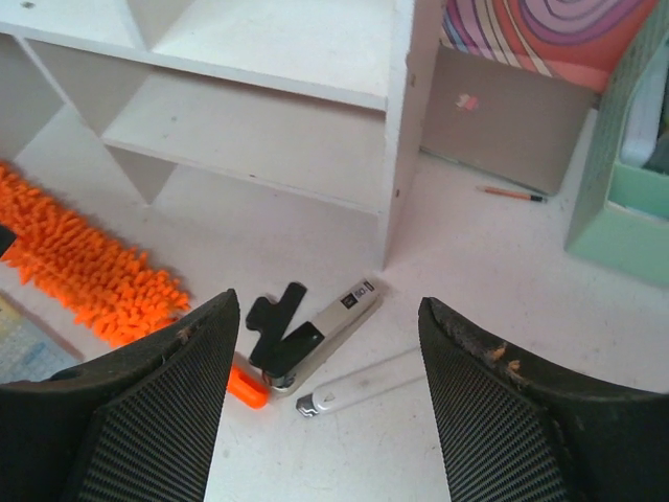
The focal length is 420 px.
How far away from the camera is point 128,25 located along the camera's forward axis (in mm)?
289

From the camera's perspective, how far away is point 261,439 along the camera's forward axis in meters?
0.40

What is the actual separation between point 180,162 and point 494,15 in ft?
1.66

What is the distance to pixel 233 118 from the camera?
44.2cm

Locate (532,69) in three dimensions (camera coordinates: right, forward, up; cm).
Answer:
(30.5, 62.9, 28.5)

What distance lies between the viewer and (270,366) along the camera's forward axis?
1.250ft

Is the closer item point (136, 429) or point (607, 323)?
point (136, 429)

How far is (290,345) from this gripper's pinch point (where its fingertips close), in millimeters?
253

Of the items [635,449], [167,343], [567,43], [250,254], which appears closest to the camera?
[635,449]

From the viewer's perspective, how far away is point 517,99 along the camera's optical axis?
0.58 meters

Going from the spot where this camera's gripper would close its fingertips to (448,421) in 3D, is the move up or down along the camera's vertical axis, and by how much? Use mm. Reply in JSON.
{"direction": "down", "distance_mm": 28}

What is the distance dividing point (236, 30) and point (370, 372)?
323 millimetres

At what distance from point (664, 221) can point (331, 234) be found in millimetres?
337

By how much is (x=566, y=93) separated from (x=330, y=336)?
491 millimetres

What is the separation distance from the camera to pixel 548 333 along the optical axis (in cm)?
43.3

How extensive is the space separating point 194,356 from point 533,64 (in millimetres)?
706

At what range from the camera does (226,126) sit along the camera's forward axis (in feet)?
1.43

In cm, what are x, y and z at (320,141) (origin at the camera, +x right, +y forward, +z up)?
(-1.3, 42.0, 11.5)

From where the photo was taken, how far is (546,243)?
484mm

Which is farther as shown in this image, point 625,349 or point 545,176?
point 545,176

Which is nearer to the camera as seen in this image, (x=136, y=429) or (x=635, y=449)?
(x=635, y=449)

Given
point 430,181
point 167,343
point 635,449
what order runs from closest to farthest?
1. point 635,449
2. point 167,343
3. point 430,181

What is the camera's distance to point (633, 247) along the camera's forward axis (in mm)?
418

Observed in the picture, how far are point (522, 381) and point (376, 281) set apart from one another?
1.313ft

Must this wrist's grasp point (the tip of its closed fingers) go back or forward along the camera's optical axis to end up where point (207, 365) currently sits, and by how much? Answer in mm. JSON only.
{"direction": "back", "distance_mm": 36}

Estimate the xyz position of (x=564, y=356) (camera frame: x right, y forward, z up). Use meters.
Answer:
(0.237, 0.421, -0.103)

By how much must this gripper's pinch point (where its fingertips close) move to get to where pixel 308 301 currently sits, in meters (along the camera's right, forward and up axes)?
(-0.026, 0.318, -0.035)
